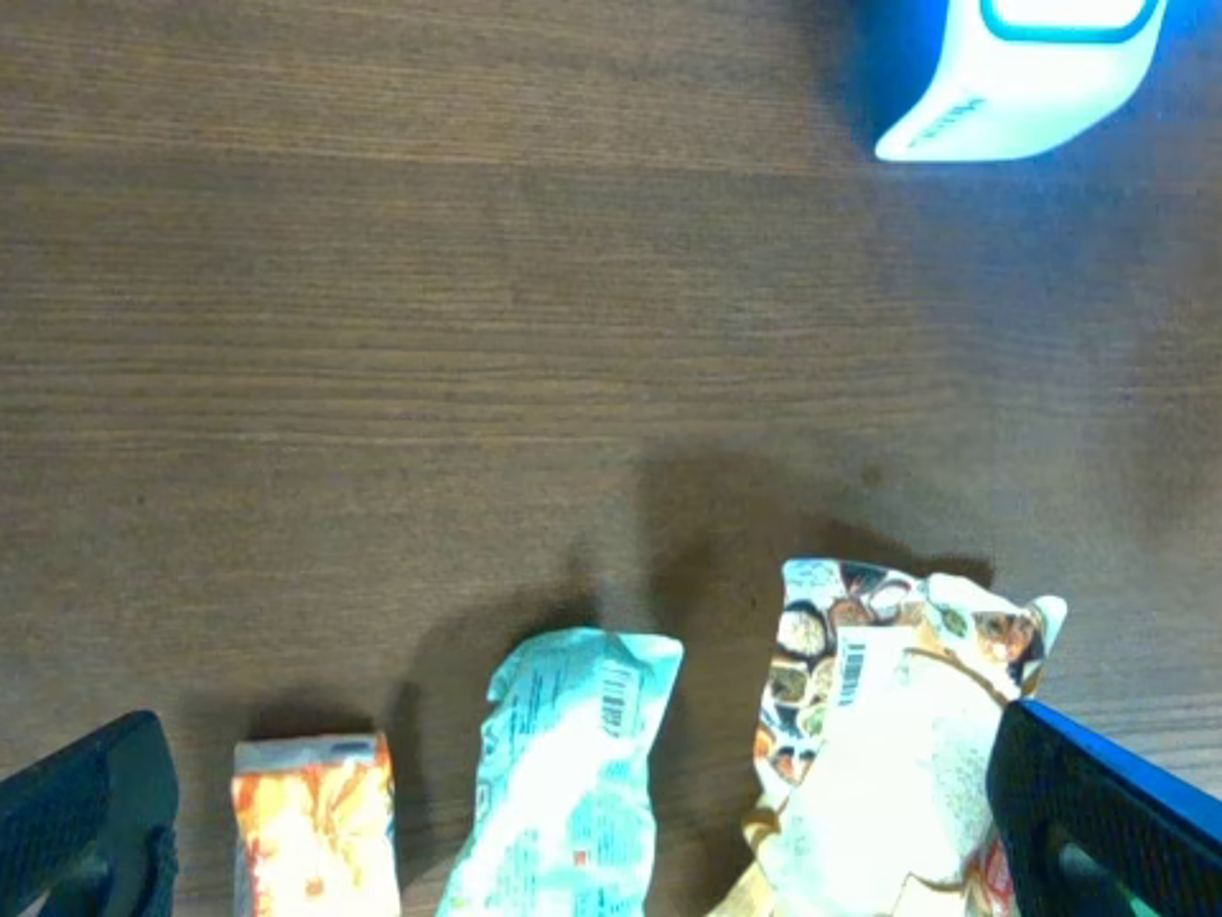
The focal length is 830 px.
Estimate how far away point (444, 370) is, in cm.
30.8
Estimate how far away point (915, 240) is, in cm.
35.0
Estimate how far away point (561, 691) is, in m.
0.29
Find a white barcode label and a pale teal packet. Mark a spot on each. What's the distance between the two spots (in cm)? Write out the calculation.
White barcode label: at (622, 678), depth ≈ 29.0 cm
Pale teal packet: at (561, 844), depth ≈ 28.8 cm
Gap across the image ≈ 6.2 cm
Depth gap = 29.0 − 28.8 = 0.2 cm
Straight-line distance = √(gap across the image² + depth gap²) = √(6.2² + 0.2²) = 6.2 cm
